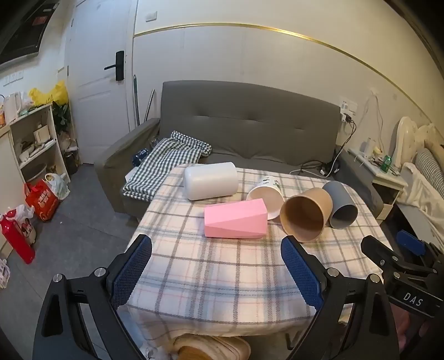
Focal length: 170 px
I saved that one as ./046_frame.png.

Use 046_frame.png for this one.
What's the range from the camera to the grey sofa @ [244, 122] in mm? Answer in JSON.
{"estimate_mm": 938}
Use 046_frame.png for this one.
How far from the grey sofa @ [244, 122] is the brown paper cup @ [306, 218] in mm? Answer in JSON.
{"estimate_mm": 765}
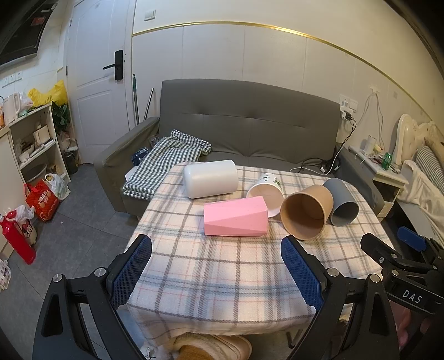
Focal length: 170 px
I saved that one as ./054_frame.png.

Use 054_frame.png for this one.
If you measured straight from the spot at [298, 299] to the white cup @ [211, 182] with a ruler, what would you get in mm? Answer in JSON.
{"estimate_mm": 254}
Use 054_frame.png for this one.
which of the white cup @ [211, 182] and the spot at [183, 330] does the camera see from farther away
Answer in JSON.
{"estimate": "white cup @ [211, 182]"}
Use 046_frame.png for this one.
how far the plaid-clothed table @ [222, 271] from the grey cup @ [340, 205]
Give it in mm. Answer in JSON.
{"estimate_mm": 260}
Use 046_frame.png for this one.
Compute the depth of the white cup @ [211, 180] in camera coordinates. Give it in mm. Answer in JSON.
{"estimate_mm": 326}
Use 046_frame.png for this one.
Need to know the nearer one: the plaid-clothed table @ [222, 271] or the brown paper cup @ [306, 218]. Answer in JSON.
{"estimate": "plaid-clothed table"}
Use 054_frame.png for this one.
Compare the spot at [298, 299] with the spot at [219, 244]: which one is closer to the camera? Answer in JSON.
{"estimate": "spot at [298, 299]"}
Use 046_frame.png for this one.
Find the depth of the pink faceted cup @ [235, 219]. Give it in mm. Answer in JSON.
{"estimate_mm": 249}
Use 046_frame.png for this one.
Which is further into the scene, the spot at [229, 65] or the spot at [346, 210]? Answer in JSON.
{"estimate": "spot at [229, 65]"}
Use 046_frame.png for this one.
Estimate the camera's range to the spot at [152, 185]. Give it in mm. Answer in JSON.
{"estimate_mm": 687}
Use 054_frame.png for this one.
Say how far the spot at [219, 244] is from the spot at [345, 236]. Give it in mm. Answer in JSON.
{"estimate_mm": 265}
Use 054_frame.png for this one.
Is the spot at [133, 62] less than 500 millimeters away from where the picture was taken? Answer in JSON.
{"estimate": false}
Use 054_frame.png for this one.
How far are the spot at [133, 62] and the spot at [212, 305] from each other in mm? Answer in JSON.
{"estimate_mm": 1411}
